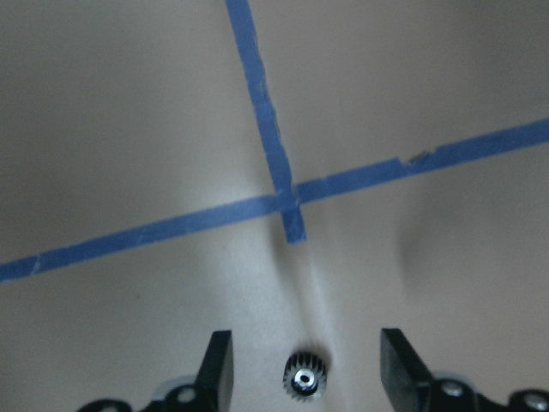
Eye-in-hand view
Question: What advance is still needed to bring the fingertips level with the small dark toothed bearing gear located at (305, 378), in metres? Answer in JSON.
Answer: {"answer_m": 0.043}

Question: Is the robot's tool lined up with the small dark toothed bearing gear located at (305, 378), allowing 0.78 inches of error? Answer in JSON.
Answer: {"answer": false}

